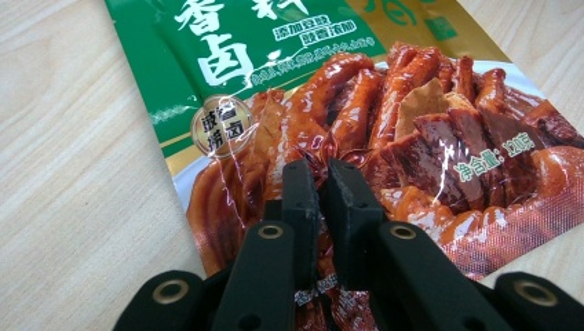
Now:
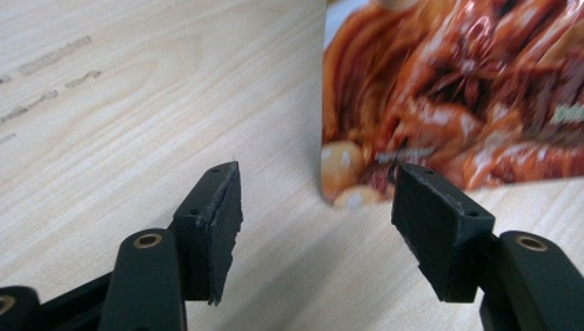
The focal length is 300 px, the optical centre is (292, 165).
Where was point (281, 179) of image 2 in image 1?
[165, 211]
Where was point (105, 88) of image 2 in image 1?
out of view
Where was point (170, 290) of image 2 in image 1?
on the gripper
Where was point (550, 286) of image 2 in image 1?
on the gripper
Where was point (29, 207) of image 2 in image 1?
out of view
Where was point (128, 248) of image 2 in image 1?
on the gripper
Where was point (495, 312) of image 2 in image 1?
on the gripper
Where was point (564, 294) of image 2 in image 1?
on the gripper
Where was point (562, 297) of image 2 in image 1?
on the gripper
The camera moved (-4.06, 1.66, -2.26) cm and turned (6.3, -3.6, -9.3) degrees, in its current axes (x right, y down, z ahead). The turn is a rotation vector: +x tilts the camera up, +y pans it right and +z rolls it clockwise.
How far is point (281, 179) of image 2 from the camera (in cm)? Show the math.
In image 1: (165, 211)
Lens distortion: small
Without the rotation = (165, 211) rotated by (-6.3, 3.6, 9.3) degrees = (176, 224)
Shift in x = 176 - 281 = -105 px
Pixels from centre = 176 - 292 = -116 px
Depth = (focal length * move right - pixels from centre * move ahead) / shift = (300 * (-4.06) - (-116) * (-2.26)) / (-105) = (-1218 - 262.16) / (-105) = -1480.16 / (-105) = 14.1 cm
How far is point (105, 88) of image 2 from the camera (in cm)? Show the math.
In image 1: out of view, so can't triangulate
Depth: about 15.4 cm
